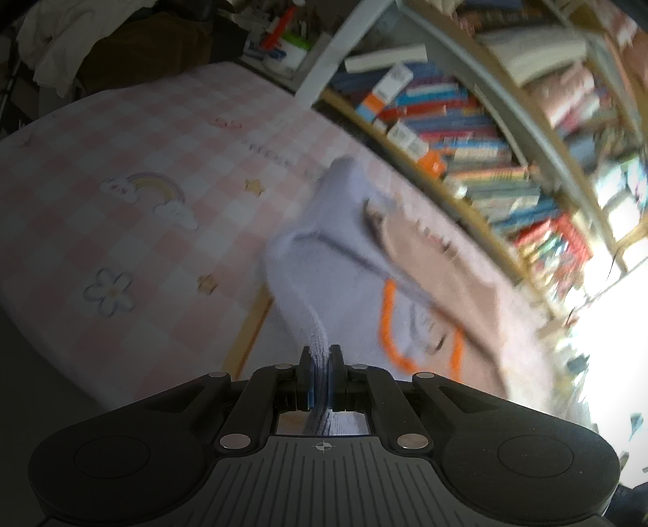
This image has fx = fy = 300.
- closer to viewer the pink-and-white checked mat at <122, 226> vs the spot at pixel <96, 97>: The pink-and-white checked mat at <122, 226>.
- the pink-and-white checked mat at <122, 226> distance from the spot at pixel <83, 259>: 4.5 cm.
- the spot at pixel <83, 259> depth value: 17.0 cm.
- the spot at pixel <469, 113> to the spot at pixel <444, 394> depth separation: 46.4 cm.
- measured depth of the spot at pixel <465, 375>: 33.7 cm.
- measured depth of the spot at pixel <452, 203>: 62.5 cm.
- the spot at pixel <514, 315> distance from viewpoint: 59.0 cm.
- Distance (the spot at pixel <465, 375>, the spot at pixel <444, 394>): 30.5 cm.
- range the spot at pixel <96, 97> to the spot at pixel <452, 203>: 69.1 cm.
